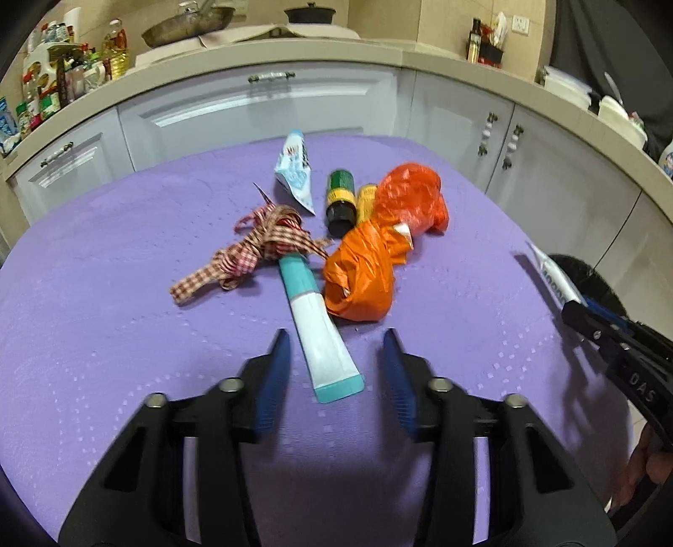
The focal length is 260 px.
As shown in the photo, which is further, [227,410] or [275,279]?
[275,279]

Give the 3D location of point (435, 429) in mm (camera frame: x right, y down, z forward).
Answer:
(29, 47, 63)

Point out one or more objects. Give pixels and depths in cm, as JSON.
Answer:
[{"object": "dark green-labelled bottle", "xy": [340, 202], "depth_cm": 18.8}, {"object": "teal-and-white tube", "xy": [321, 332], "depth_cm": 13.1}, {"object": "blue-white wrapper", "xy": [296, 168], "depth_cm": 21.9}]

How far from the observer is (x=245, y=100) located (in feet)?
1.695

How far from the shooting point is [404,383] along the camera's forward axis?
8.6 cm

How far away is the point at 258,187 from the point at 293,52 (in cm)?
50.9

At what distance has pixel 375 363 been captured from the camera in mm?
128

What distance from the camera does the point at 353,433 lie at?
0.104 meters

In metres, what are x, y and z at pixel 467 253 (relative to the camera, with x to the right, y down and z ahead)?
(0.101, -0.015, 0.187)

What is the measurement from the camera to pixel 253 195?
229mm

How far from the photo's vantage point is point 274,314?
14.5 cm

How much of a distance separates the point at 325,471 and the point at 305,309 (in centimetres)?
8.4

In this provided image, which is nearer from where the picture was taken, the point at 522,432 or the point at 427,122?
the point at 522,432

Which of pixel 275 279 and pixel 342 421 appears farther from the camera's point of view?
pixel 275 279

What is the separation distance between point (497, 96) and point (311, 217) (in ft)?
1.872

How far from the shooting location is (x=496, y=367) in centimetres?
12.5

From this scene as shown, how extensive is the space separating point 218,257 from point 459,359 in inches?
6.27

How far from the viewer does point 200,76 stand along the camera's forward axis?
408 millimetres
